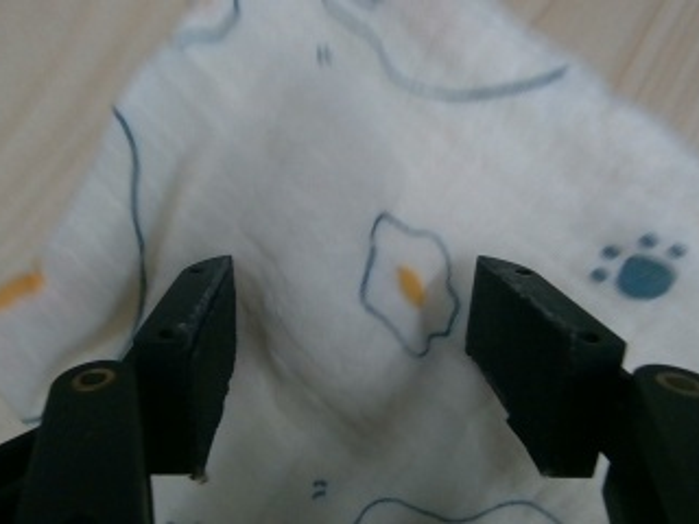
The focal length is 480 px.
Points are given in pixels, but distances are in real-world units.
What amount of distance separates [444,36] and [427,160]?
3.8 centimetres

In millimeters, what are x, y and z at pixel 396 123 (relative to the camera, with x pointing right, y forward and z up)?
(12, 129, 37)

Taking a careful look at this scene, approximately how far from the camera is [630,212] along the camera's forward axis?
125 millimetres

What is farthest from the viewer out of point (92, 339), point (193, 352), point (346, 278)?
point (346, 278)

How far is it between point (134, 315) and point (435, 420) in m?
0.073

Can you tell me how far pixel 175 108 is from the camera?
129 mm

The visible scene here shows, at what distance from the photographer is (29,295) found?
0.370ft

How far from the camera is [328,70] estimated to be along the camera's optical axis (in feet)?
0.434

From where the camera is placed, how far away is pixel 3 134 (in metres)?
0.126

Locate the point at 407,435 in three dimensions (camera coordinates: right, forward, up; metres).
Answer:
(0.013, 0.113, -0.041)

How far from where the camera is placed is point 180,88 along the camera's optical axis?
0.428ft

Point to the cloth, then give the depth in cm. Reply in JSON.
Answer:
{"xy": [309, 143], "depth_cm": 12.8}

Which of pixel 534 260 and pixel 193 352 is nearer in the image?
pixel 193 352

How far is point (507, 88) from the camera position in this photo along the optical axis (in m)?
0.132

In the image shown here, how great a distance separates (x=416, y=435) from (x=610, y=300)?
58mm

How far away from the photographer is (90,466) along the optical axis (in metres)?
0.047

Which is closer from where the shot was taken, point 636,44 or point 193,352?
point 193,352

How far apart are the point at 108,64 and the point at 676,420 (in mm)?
151
